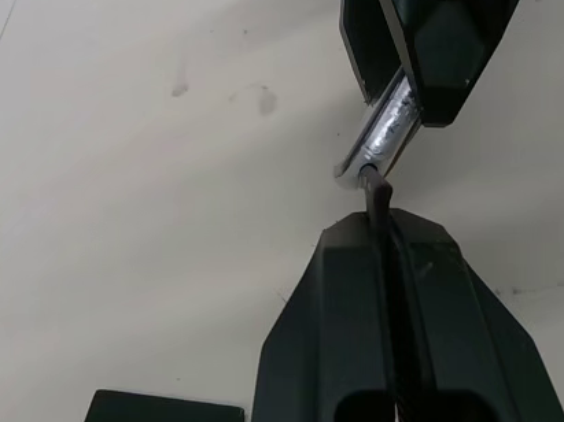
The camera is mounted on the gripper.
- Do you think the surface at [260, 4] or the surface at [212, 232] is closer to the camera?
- The surface at [212, 232]
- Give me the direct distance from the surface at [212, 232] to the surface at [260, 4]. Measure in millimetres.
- 133 mm
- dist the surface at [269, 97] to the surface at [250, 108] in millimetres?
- 9 mm
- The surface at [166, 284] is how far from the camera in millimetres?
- 198 mm
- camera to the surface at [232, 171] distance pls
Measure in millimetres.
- 213 mm
